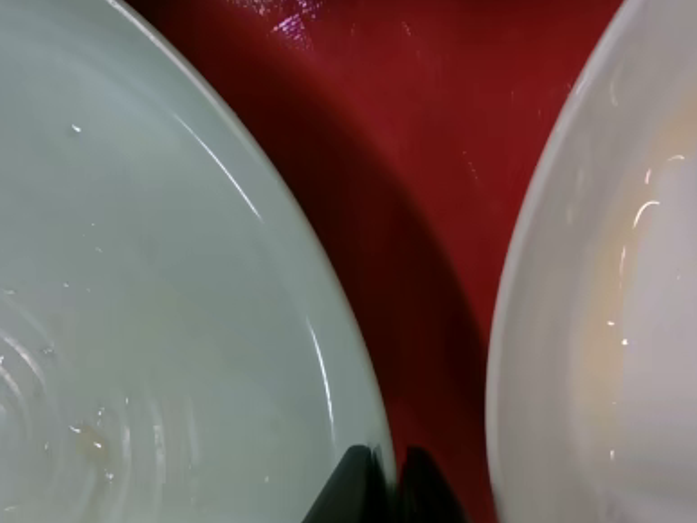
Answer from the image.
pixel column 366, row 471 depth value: 8.2 centimeters
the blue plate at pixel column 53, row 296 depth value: 11.0 centimeters
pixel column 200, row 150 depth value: 9.5 centimeters
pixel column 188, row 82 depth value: 9.2 centimeters
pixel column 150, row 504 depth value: 11.3 centimeters
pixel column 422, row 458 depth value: 8.5 centimeters
